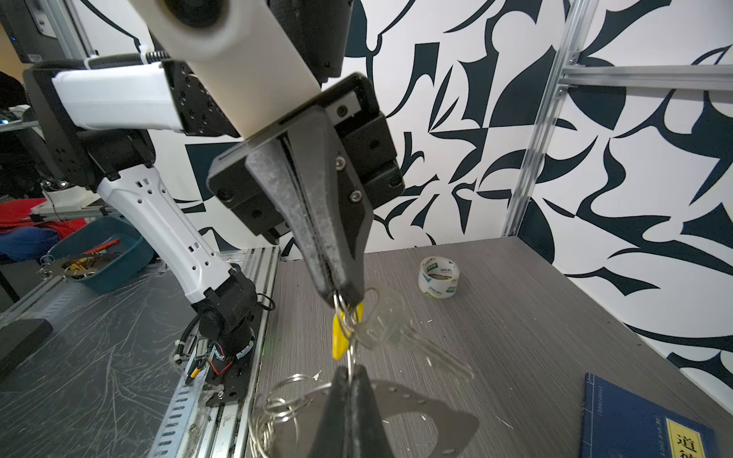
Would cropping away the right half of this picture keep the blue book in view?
no
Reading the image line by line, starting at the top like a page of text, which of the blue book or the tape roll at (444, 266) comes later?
the blue book
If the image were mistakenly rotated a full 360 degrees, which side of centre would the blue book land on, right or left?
right
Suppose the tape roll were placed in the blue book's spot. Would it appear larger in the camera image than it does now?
yes
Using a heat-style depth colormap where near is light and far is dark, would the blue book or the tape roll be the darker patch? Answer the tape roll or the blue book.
the tape roll
